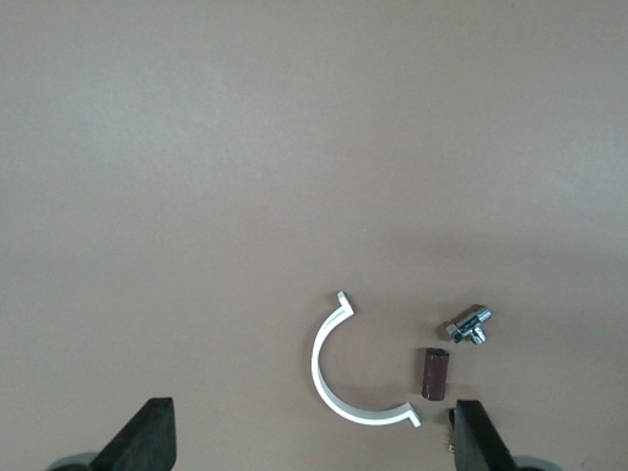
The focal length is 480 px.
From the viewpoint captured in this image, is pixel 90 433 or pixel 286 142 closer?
pixel 286 142

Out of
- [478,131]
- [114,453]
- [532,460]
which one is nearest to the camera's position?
[114,453]

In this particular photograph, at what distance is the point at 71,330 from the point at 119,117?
0.28 metres

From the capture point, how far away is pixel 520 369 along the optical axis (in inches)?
23.78

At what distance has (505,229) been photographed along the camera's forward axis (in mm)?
584

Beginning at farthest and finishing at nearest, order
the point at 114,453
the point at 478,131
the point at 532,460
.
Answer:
the point at 532,460
the point at 478,131
the point at 114,453

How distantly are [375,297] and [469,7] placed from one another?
36.7 cm

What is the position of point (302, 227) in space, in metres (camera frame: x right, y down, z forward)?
(-0.014, -0.010, 0.596)

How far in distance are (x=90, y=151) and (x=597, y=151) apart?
24.58 inches

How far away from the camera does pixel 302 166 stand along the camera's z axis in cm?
58.7

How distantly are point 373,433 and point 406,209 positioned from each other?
30.1 cm

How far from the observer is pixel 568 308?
59.2cm

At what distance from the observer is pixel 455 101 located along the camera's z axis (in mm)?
569

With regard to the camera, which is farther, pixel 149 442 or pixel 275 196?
pixel 275 196

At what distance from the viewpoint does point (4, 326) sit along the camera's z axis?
2.058 feet

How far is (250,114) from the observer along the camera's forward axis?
582mm

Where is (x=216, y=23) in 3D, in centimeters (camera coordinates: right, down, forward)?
(-11.4, -24.9, 57.2)

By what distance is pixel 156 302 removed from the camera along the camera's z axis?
0.61 metres

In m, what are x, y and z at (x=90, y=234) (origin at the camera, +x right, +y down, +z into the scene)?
(-0.278, 0.000, 0.608)

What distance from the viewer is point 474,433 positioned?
125mm

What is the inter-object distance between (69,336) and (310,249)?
0.33m

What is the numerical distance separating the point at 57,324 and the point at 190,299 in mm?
176

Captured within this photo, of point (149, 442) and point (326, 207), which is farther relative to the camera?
point (326, 207)
